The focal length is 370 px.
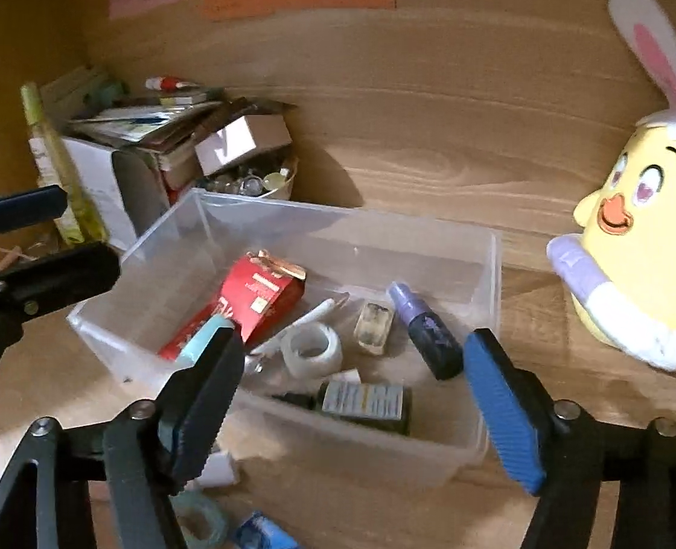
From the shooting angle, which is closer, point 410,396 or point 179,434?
point 179,434

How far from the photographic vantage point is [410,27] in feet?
0.851

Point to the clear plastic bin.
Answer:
[486,276]

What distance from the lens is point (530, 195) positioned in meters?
0.318

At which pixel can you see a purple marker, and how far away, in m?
(428,331), 0.239 m

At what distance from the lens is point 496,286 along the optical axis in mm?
203

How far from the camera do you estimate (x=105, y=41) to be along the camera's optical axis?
373 millimetres

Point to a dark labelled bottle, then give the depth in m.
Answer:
(365,399), 0.194 m

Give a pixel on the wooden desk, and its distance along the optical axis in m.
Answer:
[480,155], 0.314 m

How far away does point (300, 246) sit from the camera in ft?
1.007

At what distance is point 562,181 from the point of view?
11.58 inches

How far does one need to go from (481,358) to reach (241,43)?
0.372 meters

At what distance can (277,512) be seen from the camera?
0.186 meters

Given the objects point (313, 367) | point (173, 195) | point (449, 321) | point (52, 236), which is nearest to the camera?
point (313, 367)

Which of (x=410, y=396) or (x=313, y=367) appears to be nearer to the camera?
(x=410, y=396)

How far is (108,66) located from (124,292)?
38.4cm

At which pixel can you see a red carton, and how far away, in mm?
(244,306), 280 mm

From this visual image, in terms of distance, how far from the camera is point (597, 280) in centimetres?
18.8

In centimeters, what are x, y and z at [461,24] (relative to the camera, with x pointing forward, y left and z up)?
(24.1, -10.0, 20.1)

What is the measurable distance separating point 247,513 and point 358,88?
350 mm

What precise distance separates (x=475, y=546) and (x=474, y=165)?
310 millimetres

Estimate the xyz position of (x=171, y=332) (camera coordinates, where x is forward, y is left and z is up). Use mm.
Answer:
(291, 141, -51)
